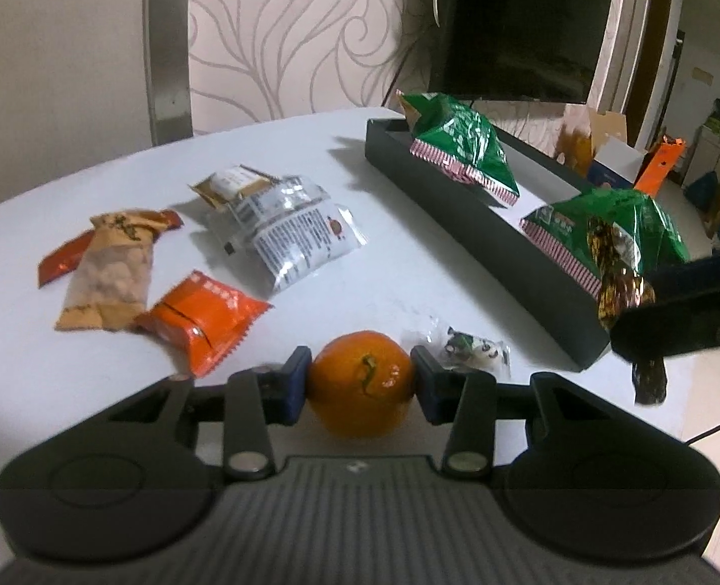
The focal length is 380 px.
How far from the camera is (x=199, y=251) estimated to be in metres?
0.234

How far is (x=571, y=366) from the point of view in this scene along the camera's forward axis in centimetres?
19.1

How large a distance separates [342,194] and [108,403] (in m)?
0.237

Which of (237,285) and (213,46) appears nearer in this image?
(237,285)

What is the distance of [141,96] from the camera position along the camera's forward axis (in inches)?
14.29

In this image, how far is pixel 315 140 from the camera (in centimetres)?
39.8

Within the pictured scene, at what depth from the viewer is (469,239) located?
259 millimetres

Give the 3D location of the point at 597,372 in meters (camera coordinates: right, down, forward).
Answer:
(0.141, 0.050, 0.189)

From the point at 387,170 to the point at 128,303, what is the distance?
0.831 feet

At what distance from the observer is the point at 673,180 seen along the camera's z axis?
3412 mm

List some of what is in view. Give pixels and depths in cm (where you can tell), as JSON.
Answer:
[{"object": "table", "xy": [25, 346]}, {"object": "orange", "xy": [361, 384], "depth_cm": 11.9}]

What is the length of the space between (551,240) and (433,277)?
9.6 centimetres

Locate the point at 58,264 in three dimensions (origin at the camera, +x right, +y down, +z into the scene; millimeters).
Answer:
(-203, -14, 192)

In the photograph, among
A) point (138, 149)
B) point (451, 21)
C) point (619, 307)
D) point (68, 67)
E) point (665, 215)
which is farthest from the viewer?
point (451, 21)

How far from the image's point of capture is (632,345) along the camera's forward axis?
0.302ft

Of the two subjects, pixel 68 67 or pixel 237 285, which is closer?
pixel 237 285

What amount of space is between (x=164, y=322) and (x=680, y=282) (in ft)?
0.715

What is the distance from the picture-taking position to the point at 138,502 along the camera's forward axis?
0.047 meters
